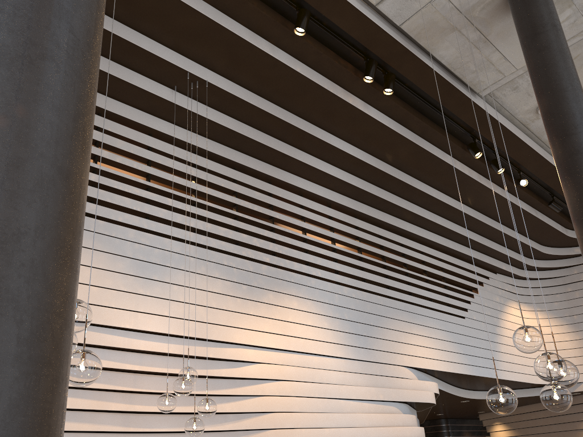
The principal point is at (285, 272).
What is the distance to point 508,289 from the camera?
10.9 m

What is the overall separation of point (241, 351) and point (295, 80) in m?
3.19

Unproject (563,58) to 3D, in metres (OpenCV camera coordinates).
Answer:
(2.55, -1.96, 4.61)

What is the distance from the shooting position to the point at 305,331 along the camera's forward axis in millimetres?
6315

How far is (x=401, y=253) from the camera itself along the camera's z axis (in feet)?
28.2

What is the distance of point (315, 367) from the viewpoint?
6.27 meters

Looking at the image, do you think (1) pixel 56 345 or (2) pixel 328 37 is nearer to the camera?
(1) pixel 56 345

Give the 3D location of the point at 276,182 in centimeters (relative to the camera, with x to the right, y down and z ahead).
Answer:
(-13, -124, 691)

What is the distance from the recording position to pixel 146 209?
527 cm

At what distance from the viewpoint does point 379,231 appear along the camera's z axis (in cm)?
827

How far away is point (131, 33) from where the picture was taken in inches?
197

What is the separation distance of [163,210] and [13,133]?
4.67 meters

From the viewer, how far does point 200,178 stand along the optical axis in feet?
19.8

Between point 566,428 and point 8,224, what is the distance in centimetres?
1386

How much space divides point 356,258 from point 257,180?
207 cm

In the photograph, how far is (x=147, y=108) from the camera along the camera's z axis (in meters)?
5.63

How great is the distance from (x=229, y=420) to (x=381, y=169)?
4.22m

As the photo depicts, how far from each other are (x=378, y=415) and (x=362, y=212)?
310 cm

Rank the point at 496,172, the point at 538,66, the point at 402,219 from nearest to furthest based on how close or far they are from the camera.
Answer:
1. the point at 538,66
2. the point at 496,172
3. the point at 402,219

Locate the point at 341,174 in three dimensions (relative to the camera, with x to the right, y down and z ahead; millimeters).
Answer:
(808, -1429, 7286)

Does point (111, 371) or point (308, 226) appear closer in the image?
point (111, 371)

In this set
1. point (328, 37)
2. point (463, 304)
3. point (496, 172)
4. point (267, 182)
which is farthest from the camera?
point (463, 304)

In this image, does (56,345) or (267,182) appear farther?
(267,182)
